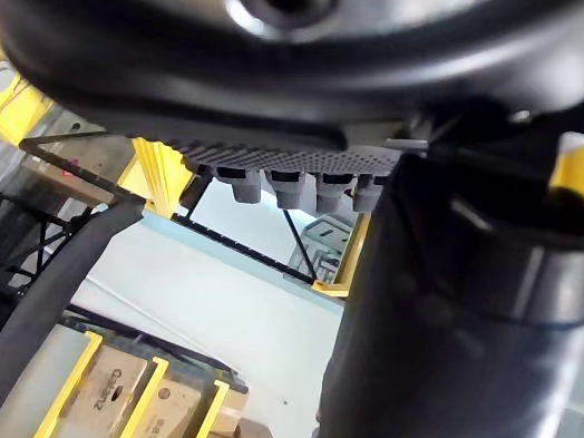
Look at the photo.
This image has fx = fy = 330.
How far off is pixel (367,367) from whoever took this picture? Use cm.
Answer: 6.0 cm
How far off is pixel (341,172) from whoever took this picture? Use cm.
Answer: 9.8 cm
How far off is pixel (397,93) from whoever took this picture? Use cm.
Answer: 4.8 cm
